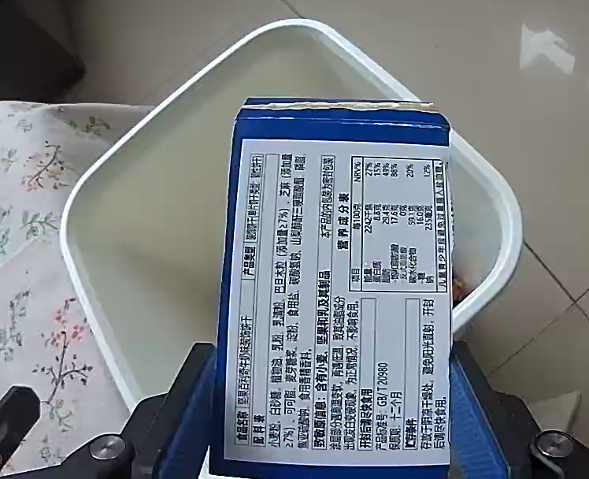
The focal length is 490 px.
Can you tell me whether the surface at (76, 108) or the surface at (194, 336) is closer to the camera?
A) the surface at (76, 108)
B) the surface at (194, 336)
Answer:
B)
Checking: how far is the surface at (187, 132) from my camera right now?
A) 98.9 cm
B) 56.4 cm
C) 173.4 cm
D) 32.2 cm
Answer:
D)
Measured from the camera, is the surface at (184, 223) farther than the surface at (256, 414)?
A) No
B) Yes
Answer:
B)
